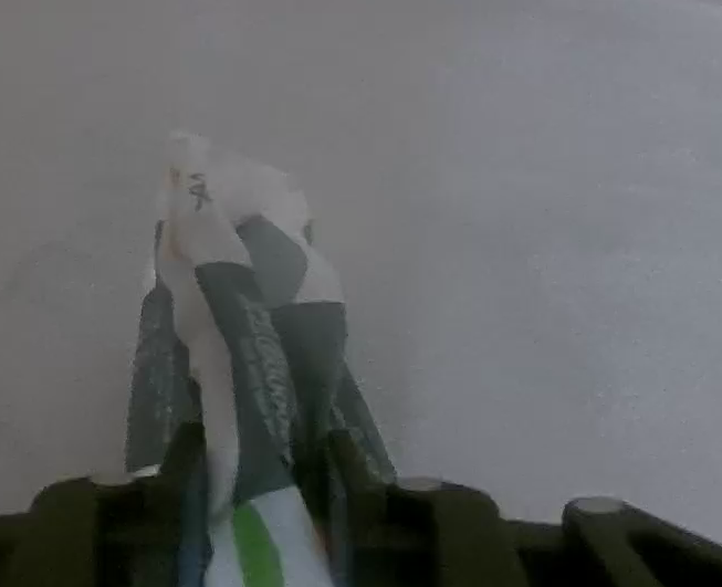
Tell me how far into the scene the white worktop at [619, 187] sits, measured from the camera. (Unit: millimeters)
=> 249 millimeters.
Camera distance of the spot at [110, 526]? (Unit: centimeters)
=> 9.0 centimeters.
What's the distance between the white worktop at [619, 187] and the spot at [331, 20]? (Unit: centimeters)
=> 13.3 centimeters.
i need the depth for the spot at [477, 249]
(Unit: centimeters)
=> 24.0 centimeters.
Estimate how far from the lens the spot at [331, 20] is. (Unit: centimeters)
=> 31.1 centimeters.
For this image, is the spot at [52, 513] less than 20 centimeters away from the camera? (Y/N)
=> Y.
